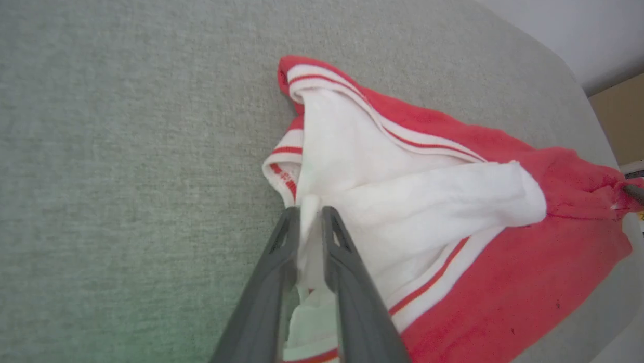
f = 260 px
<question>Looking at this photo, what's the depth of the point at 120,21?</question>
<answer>about 11 cm</answer>
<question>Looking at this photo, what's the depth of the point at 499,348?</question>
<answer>about 15 cm</answer>
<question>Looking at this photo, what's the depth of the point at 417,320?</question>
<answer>about 13 cm</answer>
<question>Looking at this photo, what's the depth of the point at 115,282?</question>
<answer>about 8 cm</answer>
